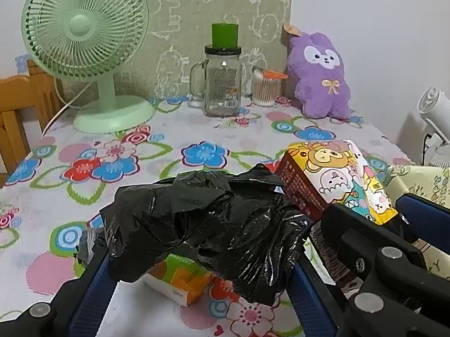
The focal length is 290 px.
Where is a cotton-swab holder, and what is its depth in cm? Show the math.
Location: (266, 87)
Opposite edges: (252, 85), (283, 91)
Apparent size = sqrt((283 - 252)**2 + (91 - 85)**2) = 32 px
Actual size ~ 7.1 cm
Depth = focal length * actual size / apparent size = 290 * 7.1 / 32 = 64.3 cm
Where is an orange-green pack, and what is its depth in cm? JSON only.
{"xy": [180, 277], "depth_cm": 23.3}
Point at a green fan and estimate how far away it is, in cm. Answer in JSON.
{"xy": [85, 35], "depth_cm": 39.1}
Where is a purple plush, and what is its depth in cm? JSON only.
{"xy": [320, 78], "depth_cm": 56.5}
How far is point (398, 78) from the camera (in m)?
0.692
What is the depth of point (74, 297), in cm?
7.9
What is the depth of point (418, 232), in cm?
11.2
